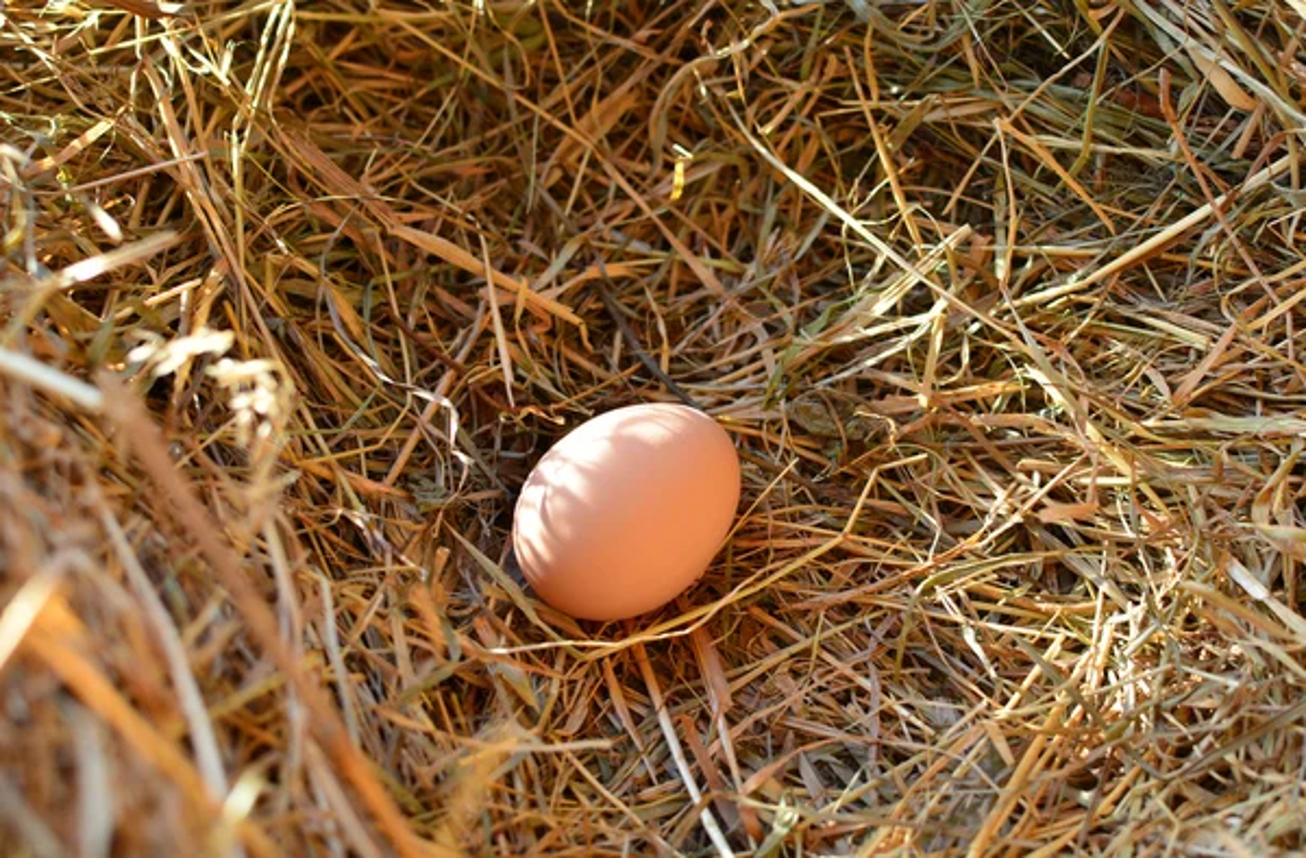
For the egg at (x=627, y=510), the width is 4 cm.
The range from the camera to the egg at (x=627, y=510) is 41 cm.
